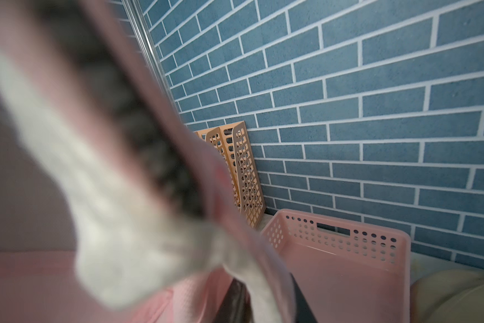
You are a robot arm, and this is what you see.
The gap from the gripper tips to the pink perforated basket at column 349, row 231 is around 352mm.
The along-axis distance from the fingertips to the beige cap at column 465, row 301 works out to 67mm.
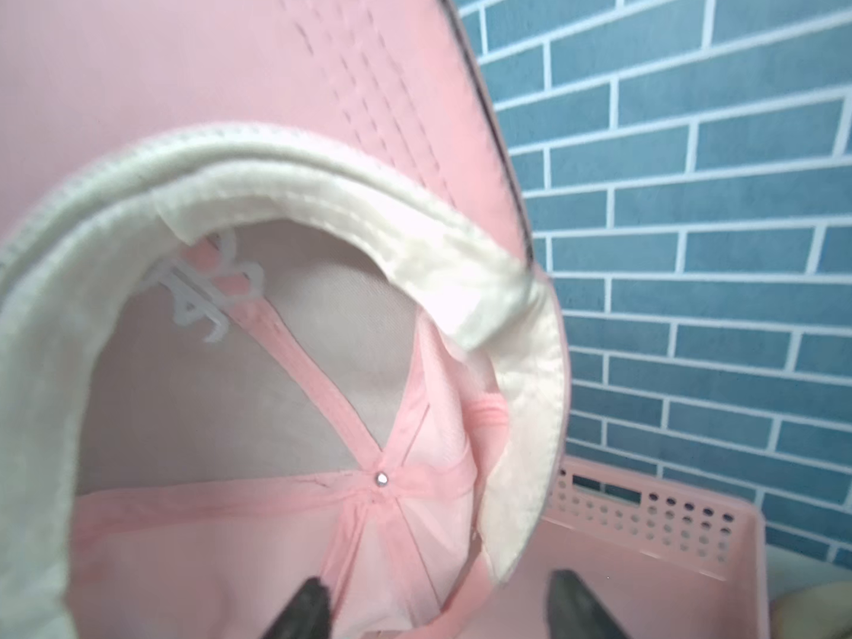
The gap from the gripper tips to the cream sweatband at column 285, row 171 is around 98mm.
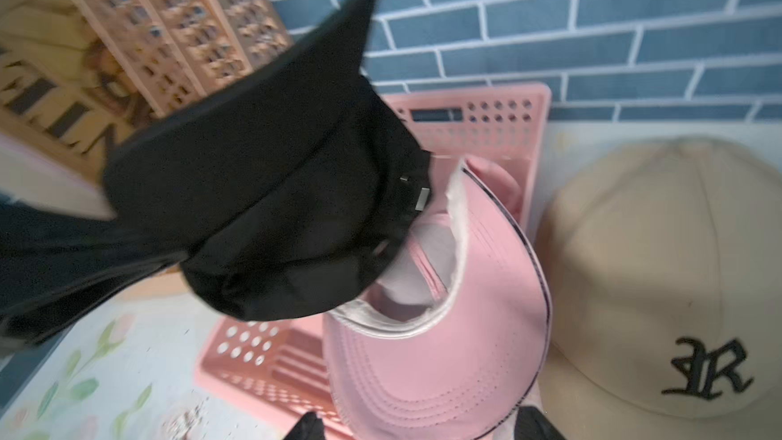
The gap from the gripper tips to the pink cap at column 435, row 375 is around 113mm.
